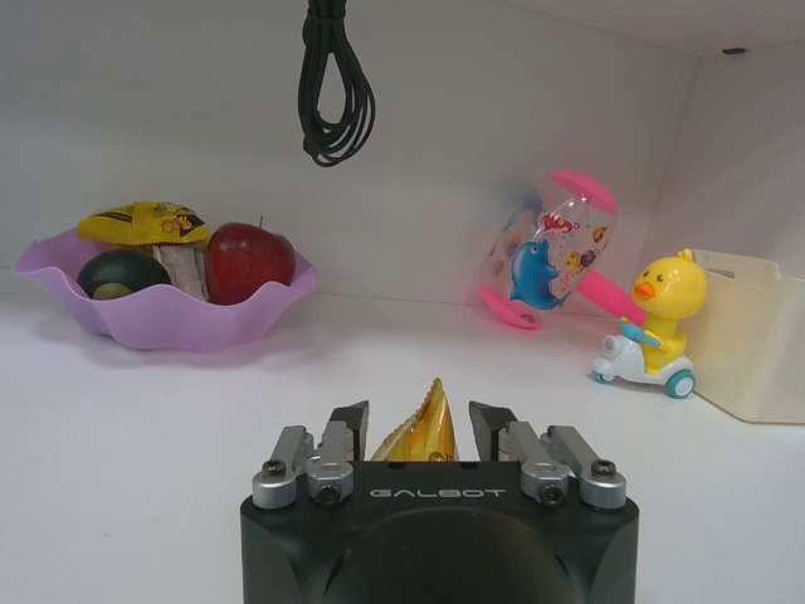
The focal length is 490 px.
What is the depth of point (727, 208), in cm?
54.7
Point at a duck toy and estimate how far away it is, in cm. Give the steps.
Position in the image: (647, 355)
Endpoints: (642, 383), (668, 258)
Size in pixels = √((668 − 642)² + (383 − 258)²) = 128 px
True size ≈ 11.0 cm
Depth = focal length × true size / size in pixels = 490 × 11.0 / 128 = 42.1 cm
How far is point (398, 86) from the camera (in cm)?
51.1
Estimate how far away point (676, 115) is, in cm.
60.0
